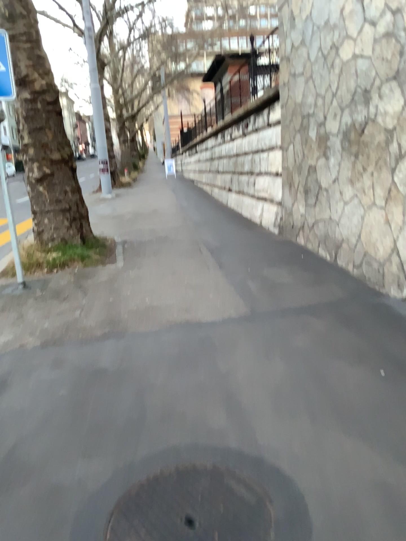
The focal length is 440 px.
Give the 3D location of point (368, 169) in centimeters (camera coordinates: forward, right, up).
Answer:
(429, 160, 92)

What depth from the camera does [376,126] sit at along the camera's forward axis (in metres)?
4.14

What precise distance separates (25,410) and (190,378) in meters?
1.08

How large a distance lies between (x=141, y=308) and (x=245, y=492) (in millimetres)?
2785

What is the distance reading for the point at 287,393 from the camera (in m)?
2.75

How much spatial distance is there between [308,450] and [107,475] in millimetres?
999

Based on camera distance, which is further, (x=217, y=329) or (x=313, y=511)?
(x=217, y=329)

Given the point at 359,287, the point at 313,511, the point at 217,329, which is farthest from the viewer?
the point at 359,287

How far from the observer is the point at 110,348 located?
12.0 feet

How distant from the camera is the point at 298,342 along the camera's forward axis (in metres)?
3.45

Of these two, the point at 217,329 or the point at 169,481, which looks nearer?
the point at 169,481

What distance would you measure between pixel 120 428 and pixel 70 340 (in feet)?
5.27

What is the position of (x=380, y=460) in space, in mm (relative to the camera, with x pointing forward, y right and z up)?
(2107, 847, -931)

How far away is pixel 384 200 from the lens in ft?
13.9

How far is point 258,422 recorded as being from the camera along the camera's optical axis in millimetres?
2480

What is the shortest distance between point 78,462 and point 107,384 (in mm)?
805

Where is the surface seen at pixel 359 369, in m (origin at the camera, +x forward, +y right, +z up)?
(2.96, 1.05, -0.70)

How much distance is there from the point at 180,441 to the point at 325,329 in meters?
1.75

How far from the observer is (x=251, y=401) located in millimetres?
2693

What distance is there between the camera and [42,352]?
3.71 metres

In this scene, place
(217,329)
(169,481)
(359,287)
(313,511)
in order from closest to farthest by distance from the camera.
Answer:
(313,511)
(169,481)
(217,329)
(359,287)

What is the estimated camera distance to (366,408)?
254 centimetres

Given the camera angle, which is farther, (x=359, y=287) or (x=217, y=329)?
(x=359, y=287)
